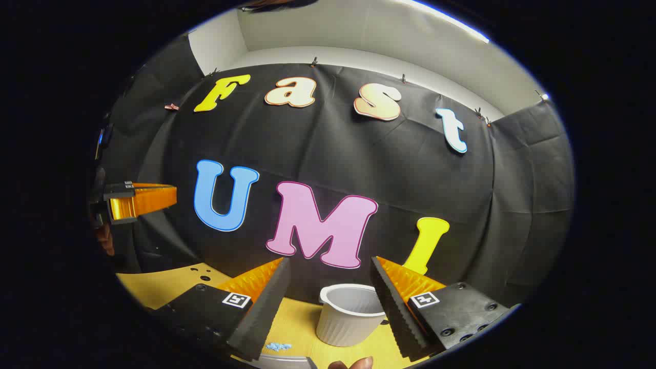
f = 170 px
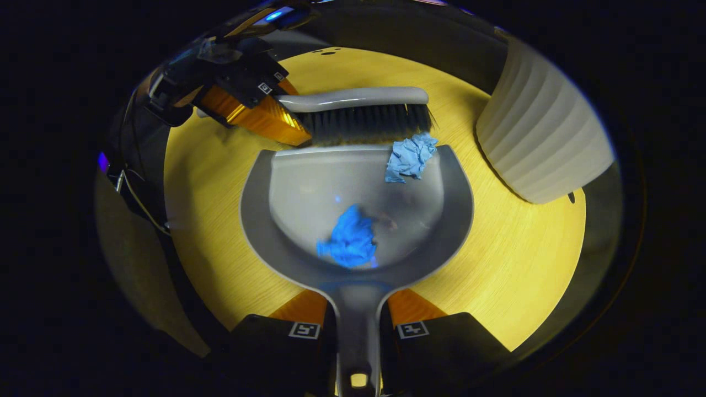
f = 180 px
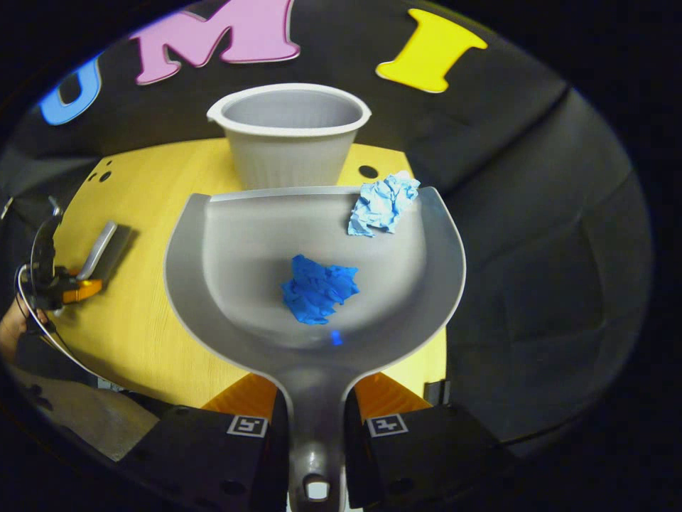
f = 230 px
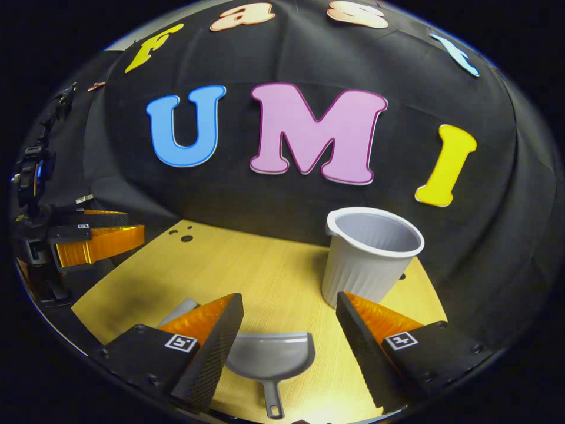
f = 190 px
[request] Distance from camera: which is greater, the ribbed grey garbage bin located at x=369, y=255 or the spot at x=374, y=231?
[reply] The spot at x=374, y=231.
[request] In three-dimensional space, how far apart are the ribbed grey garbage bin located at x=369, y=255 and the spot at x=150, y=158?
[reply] Roughly 72.6 cm.
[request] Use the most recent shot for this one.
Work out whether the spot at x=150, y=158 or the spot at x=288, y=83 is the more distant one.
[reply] The spot at x=150, y=158.
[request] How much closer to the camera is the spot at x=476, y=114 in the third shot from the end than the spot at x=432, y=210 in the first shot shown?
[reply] 33.9 cm.
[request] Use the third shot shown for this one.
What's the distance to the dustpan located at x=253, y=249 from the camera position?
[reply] Roughly 16.4 cm.
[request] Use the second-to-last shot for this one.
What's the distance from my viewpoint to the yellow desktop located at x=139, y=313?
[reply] Roughly 26.0 cm.
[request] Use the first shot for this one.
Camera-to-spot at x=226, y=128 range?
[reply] Roughly 63.8 cm.
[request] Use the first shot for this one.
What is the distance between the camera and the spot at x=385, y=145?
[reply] Roughly 60.4 cm.
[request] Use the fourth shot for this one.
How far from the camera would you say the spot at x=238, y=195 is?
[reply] Roughly 58.1 cm.
